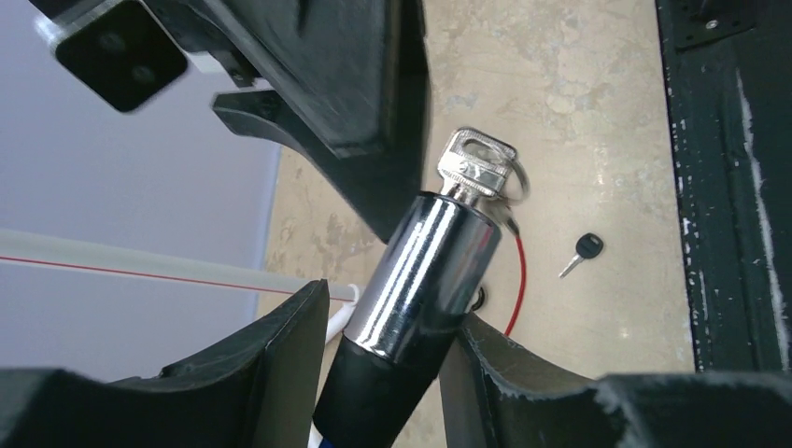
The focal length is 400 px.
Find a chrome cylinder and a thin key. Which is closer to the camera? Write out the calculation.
Chrome cylinder: at (411, 310), depth ≈ 10.2 cm
Thin key: at (589, 245), depth ≈ 46.1 cm
Depths: 10.2 < 46.1
Answer: chrome cylinder
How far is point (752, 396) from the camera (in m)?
0.03
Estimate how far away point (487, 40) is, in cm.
62.3
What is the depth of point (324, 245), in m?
0.72
